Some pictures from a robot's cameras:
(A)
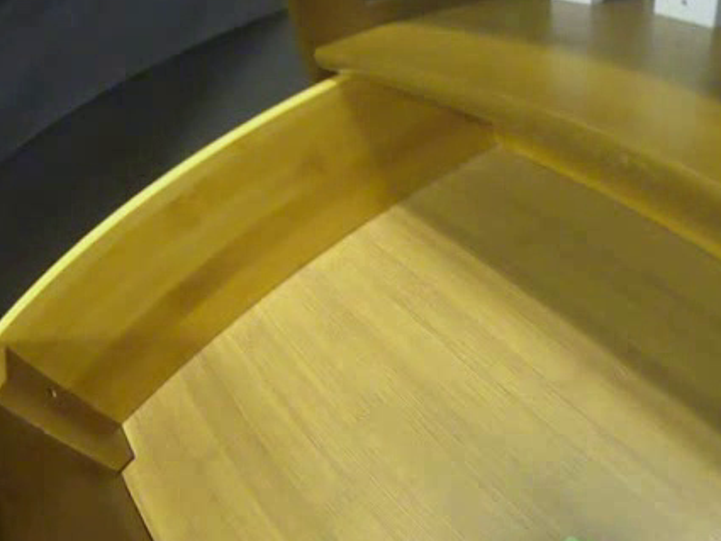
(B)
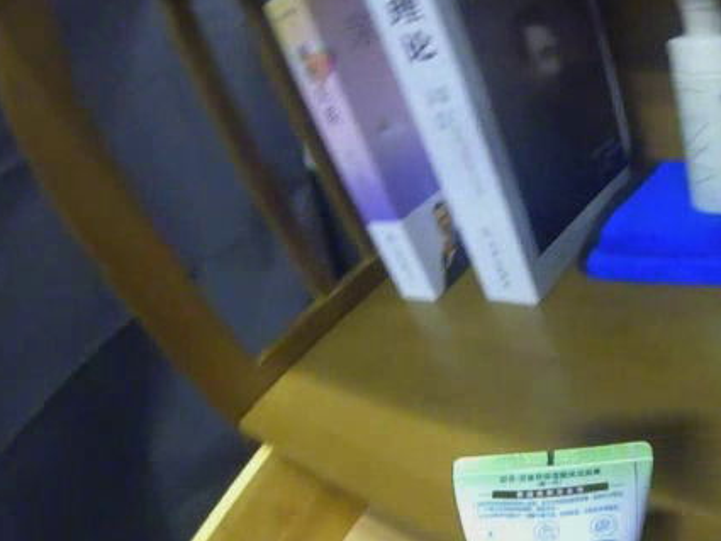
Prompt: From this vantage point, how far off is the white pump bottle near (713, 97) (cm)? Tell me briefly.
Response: About 23.7 cm from the camera.

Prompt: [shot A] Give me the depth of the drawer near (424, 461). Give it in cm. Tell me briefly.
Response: 20.0 cm.

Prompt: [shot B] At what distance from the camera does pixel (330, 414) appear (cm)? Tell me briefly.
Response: Approximately 29.0 cm.

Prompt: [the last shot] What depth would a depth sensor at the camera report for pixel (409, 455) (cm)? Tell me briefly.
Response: Somewhere near 23.5 cm.

